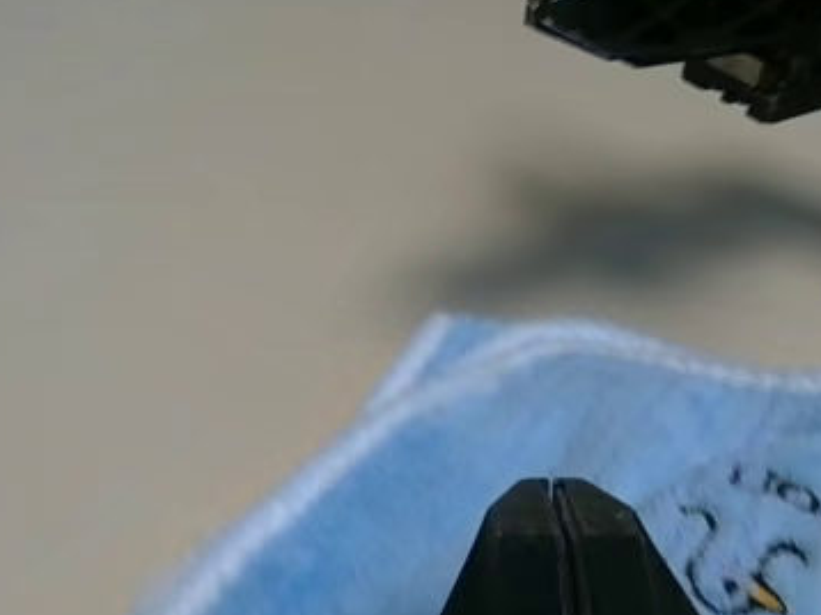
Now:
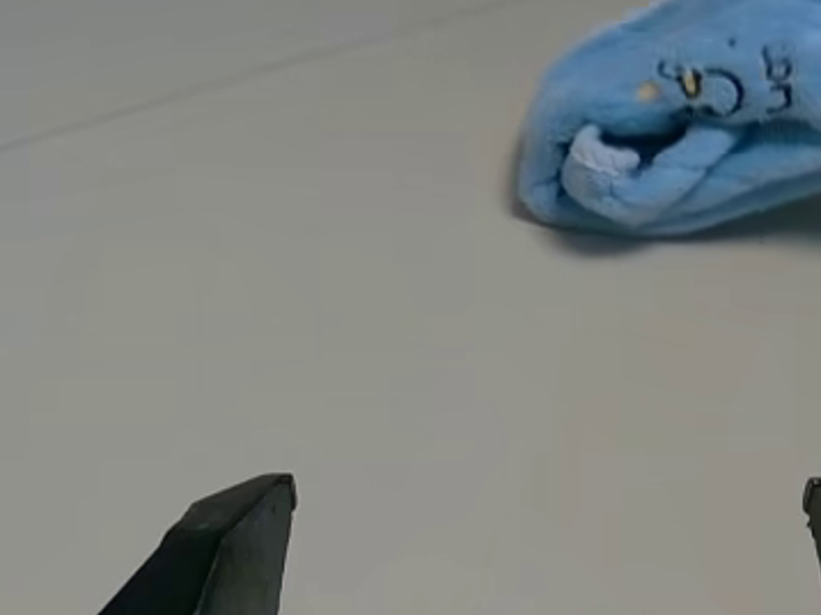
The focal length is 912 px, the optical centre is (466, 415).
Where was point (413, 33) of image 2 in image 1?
out of view
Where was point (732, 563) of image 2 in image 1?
out of view
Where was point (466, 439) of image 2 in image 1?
[135, 591]
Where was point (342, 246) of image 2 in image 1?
out of view
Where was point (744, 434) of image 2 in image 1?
hidden
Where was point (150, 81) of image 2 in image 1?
out of view
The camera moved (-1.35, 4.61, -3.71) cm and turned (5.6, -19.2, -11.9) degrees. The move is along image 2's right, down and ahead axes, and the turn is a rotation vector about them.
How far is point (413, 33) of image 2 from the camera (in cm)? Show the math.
In image 1: out of view, so can't triangulate
Estimated depth ≈ 52.9 cm
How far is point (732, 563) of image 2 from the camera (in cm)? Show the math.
In image 1: out of view, so can't triangulate
Estimated depth ≈ 23.0 cm
